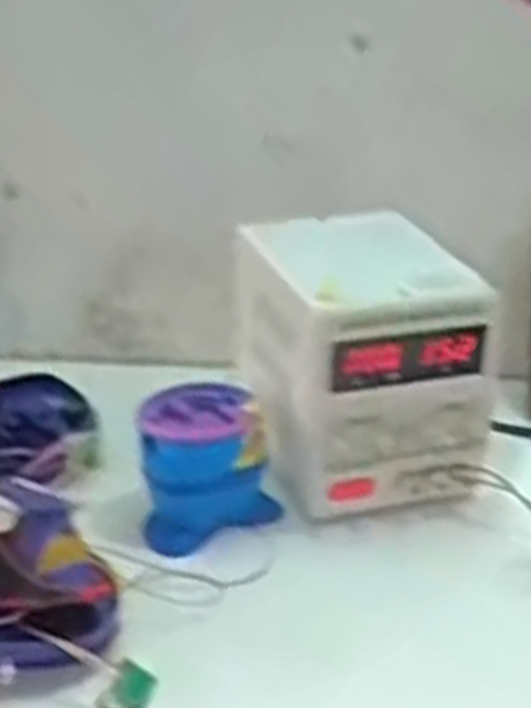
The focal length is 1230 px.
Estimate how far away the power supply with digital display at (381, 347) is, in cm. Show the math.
Edges: (366, 212), (366, 512)
Actual span ≈ 20.9 cm
Span in pixels = 512 - 212 = 300 px
Depth = focal length × actual span / span in pixels = 1230 × 20.9 / 300 = 85.7 cm
